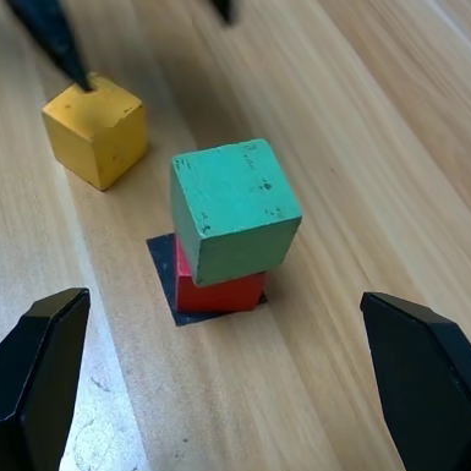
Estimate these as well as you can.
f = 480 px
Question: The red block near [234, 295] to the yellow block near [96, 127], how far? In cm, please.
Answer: 11.6

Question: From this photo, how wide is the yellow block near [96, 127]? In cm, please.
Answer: 5.5

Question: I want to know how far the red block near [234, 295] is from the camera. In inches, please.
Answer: 9.4

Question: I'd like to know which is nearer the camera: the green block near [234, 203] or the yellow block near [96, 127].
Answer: green block

